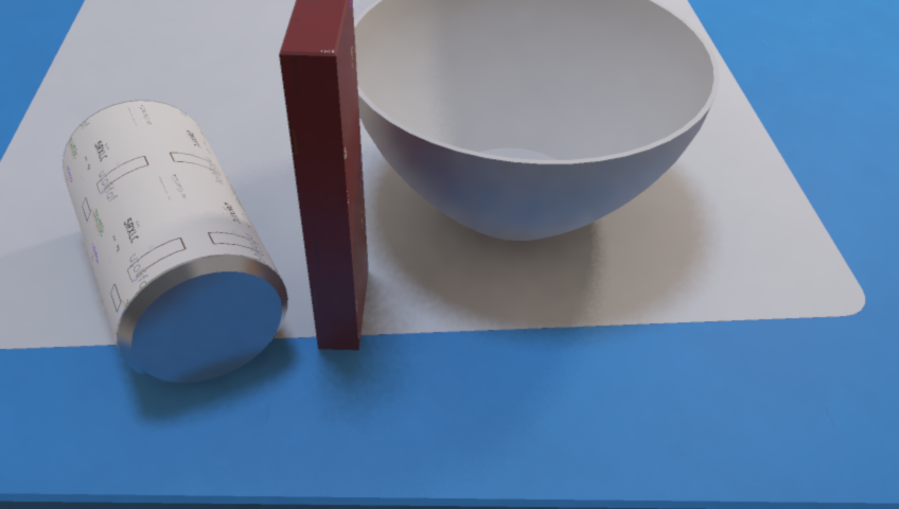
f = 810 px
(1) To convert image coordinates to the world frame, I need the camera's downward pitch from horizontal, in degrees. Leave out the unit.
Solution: 44
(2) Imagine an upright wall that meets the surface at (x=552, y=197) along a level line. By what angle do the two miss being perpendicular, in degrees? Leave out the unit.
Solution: 73
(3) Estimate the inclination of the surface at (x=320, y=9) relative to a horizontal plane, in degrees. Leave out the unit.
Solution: 0
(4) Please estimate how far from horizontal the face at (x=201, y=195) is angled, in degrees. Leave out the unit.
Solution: 27
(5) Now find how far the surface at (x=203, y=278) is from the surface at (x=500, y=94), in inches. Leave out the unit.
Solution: 8.6
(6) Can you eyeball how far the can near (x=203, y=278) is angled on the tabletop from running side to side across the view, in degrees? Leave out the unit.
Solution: 62
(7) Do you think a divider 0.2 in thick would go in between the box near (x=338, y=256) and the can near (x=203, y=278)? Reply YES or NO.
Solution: YES
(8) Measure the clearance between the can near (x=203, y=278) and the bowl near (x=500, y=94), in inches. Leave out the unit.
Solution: 2.5
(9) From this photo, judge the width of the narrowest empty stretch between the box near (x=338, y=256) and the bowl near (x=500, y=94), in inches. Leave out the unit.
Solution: 0.4
